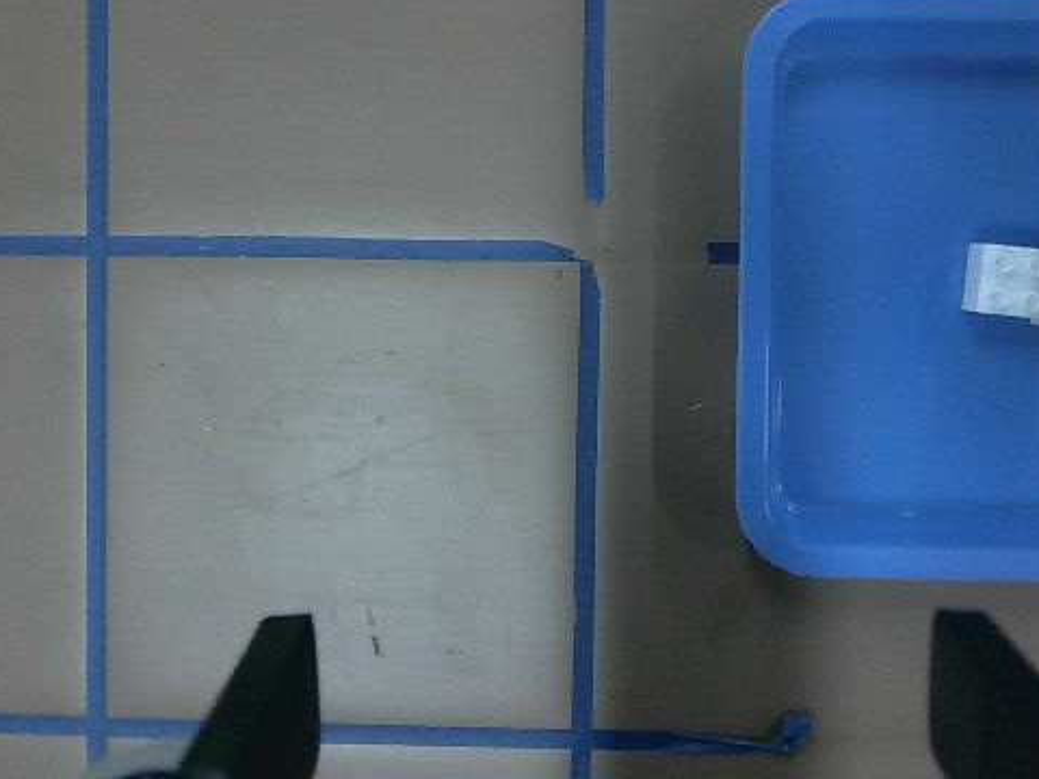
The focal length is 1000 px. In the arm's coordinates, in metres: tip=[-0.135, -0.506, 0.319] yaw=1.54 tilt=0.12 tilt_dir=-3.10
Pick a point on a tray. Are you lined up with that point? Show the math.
Tray: at (918, 442)
Spot straight below the gripper: (589, 389)
Gap right in the picture ≈ 0.157 m
Gap up in the picture ≈ -0.028 m
Picture right, in the arm's axes = (cos(yaw), sin(yaw)) = (cos(1.54), sin(1.54)) = (0.031, 1.000)
Picture up, in the arm's axes = (-sin(yaw), cos(yaw)) = (-1.000, 0.031)
Move = gap right × picture right + gap up × picture up = 0.157 × (0.031, 1.000) + (-0.028) × (-1.000, 0.031) = (0.033, 0.156) m
Goal = tip + move = (-0.135, -0.506) + (0.033, 0.156) = (-0.102, -0.350) m
Length of the move = √(0.033² + 0.156²) = 0.159 m
Lined up (within 0.02 m)? 0.159 ≥ 0.02, so no
